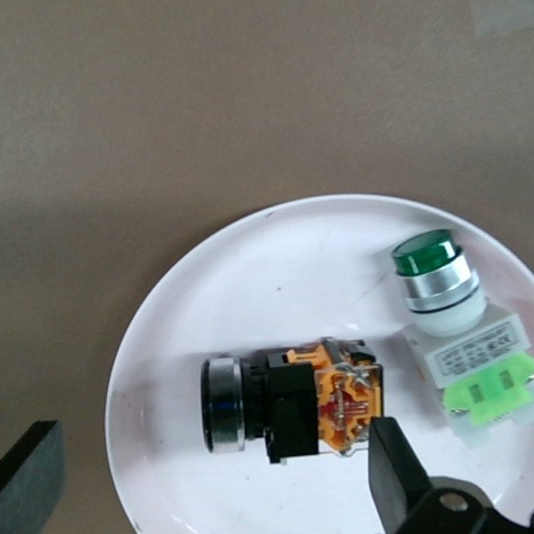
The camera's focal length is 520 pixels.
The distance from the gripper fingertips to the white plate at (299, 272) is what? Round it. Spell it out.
seven centimetres
